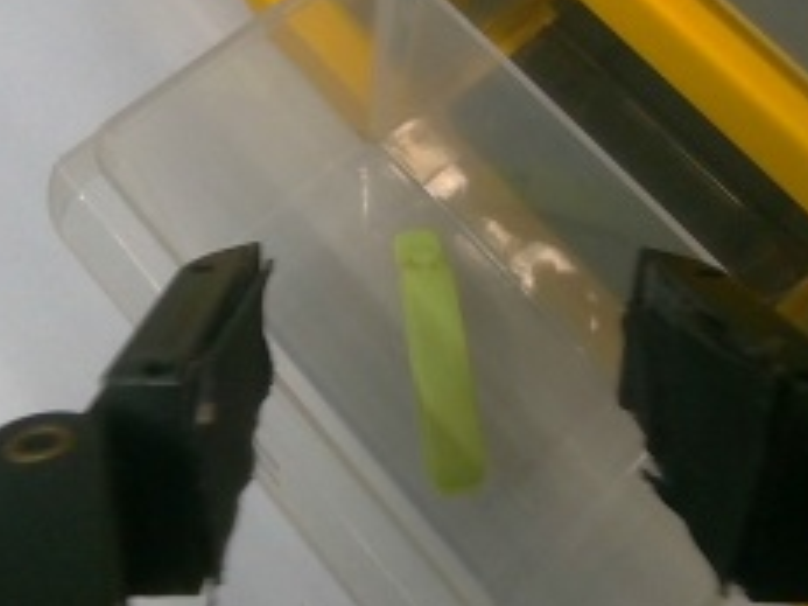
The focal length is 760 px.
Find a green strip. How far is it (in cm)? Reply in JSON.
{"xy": [442, 359], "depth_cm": 18.7}
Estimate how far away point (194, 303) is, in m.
0.08
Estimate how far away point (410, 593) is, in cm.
20.1
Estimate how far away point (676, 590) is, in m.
0.20
